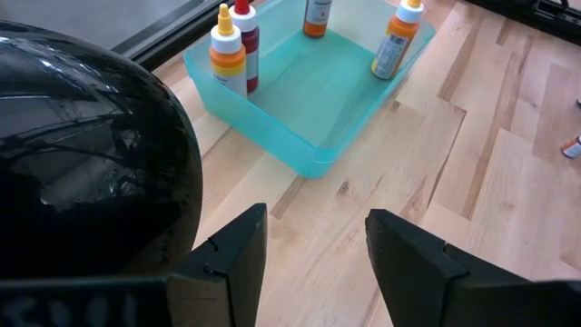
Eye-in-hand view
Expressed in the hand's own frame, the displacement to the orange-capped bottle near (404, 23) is 11.5 cm right, 9.5 cm up and 27.1 cm forward.
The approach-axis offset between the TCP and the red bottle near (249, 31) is 22.3 cm.
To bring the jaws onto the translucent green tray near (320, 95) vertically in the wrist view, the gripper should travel 1.2 cm up.
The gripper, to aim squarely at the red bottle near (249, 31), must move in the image up.
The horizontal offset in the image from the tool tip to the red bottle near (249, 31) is 5.4 cm left.
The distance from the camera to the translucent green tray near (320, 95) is 37.1 cm.
